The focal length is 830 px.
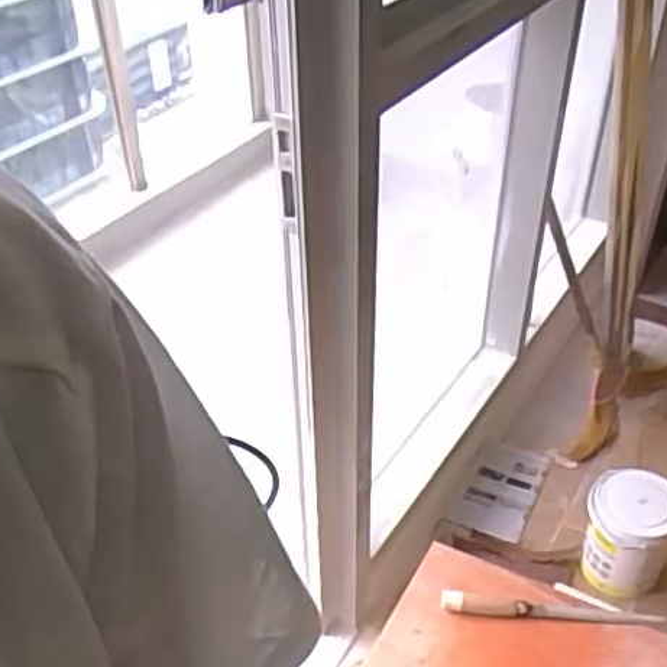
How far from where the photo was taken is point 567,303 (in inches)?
89.47

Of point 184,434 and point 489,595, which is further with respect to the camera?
point 489,595

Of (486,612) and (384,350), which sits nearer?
(486,612)

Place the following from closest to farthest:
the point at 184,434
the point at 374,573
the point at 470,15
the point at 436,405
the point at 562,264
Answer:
the point at 184,434 → the point at 470,15 → the point at 374,573 → the point at 436,405 → the point at 562,264

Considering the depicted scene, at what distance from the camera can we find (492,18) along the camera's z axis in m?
1.170

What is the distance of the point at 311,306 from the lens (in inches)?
46.31

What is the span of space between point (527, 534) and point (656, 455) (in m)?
0.422

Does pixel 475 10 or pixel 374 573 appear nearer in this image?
pixel 475 10

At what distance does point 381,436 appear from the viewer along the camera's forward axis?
5.665ft

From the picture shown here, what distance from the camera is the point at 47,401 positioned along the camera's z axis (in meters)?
0.206

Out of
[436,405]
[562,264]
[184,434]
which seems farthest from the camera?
[562,264]

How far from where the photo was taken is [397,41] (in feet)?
3.304

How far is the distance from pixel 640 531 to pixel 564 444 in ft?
1.517

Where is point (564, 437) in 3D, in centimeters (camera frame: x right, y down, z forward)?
(57.0, 25.7, 197.2)

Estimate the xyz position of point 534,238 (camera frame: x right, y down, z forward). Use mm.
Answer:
(448, -211, 1810)

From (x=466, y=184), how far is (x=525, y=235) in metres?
0.200

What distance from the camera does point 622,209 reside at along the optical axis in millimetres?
1983

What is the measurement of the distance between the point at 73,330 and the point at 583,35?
1961 mm

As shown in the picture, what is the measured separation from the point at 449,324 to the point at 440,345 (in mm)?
49

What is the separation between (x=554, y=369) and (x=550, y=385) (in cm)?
5.1

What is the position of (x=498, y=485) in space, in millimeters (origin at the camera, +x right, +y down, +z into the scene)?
(379, 350, 1852)

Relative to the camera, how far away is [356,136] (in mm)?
1100

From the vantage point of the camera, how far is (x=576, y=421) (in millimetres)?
2006
